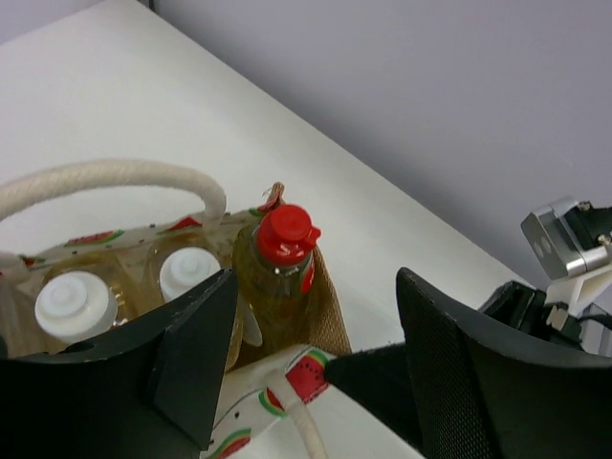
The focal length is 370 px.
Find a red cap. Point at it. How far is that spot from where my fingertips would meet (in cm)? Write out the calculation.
Where the fingertips would meet: at (313, 278), depth ≈ 14.9 cm
Red cap: at (288, 236), depth ≈ 18.3 cm
Ahead = object depth - fingertip depth = 18.3 - 14.9 = 3.4 cm
Right of the fingertips ≈ -1.2 cm
Down from the fingertips ≈ -1.6 cm
Straight-line distance = sqrt(ahead^2 + right^2 + down^2) = sqrt(3.4^2 + (-1.2)^2 + (-1.6)^2) = 3.9 cm
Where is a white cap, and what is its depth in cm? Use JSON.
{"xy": [75, 310], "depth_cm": 16.1}
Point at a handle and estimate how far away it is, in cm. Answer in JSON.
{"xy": [50, 184], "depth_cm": 11.1}
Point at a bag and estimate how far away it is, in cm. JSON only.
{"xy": [24, 272], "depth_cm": 19.5}
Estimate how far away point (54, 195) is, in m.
0.112
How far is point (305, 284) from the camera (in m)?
0.224
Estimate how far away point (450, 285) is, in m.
0.438
